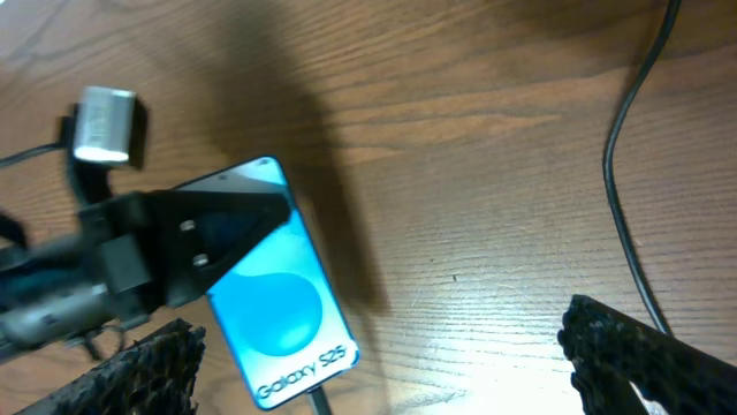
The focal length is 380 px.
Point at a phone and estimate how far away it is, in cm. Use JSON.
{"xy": [293, 345], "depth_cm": 24.7}
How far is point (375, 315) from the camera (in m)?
0.296
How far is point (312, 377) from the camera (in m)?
0.248
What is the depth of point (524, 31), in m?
0.232
